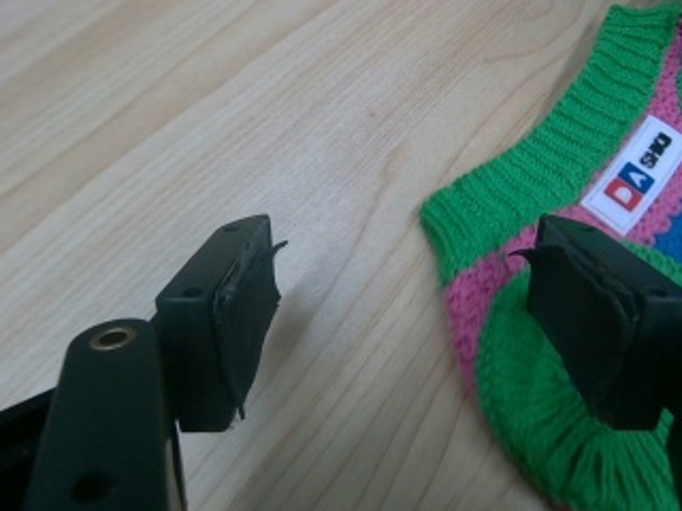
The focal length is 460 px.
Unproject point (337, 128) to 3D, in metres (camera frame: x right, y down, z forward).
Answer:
(-0.001, -0.037, 0.136)

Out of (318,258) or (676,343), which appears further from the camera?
(318,258)

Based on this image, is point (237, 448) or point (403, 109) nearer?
point (237, 448)

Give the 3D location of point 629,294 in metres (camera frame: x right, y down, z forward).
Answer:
(0.042, 0.006, 0.065)

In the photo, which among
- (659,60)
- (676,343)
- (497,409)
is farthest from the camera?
(659,60)

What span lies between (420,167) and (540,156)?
0.035 meters

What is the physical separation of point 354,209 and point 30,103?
0.097 meters

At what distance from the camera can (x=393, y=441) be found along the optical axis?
0.107 meters

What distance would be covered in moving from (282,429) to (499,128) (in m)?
0.105

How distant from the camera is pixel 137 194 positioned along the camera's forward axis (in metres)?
0.127

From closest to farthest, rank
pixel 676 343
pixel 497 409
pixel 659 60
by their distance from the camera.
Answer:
pixel 676 343
pixel 497 409
pixel 659 60

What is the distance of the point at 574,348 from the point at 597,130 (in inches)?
3.28

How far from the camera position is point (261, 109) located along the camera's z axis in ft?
0.453

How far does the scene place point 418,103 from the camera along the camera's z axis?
0.141m

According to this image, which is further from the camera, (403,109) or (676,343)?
(403,109)

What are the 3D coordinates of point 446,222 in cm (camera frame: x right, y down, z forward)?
(2.9, -0.9, 12.4)

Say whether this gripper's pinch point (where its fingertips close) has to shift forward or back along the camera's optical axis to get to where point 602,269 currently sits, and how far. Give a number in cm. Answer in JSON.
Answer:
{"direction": "back", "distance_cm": 3.5}

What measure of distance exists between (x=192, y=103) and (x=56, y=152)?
0.039 m

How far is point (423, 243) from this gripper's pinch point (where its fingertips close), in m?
0.020

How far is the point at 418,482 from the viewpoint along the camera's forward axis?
0.340 ft

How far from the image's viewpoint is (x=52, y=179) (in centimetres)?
12.8

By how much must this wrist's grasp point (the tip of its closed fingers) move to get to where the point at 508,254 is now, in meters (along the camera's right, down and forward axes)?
(0.028, 0.004, 0.001)

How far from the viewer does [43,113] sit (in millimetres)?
135

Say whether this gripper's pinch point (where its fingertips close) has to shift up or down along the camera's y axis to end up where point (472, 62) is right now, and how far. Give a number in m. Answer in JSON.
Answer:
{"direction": "up", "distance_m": 0.058}

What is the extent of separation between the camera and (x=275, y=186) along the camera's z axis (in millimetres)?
129

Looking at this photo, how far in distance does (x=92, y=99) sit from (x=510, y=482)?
0.151m

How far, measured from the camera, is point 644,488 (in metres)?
0.085
